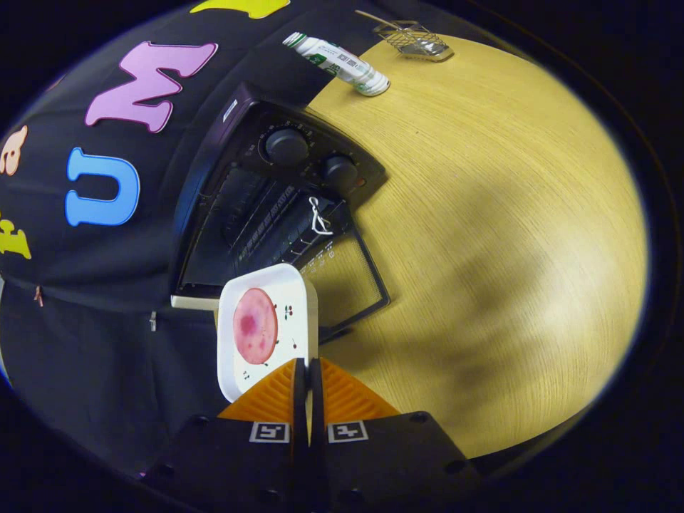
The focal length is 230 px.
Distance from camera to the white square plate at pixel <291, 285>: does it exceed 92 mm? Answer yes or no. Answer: Yes
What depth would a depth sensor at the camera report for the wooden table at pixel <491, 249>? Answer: 189 mm
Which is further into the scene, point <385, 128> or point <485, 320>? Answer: Point <385, 128>
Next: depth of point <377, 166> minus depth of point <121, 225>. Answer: -284 mm
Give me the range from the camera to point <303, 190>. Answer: 226 mm
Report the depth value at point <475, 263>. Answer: 199 mm
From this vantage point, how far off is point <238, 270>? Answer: 384 mm
